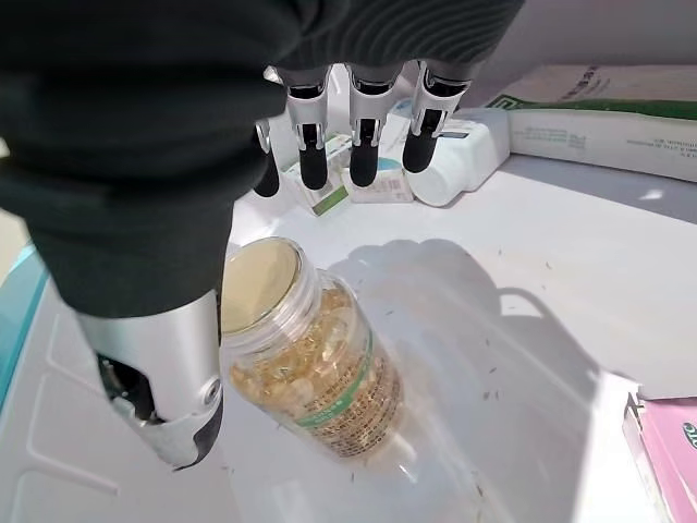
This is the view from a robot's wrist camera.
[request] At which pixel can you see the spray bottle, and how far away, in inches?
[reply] Can't see any spray bottle.
[request] Say the depth of the surface at (x=405, y=428).
[reply] Around 6.0in.
[request] What distance separates the surface at (x=253, y=340) from the camera?
[reply] Around 4.2in.
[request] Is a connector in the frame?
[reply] No.
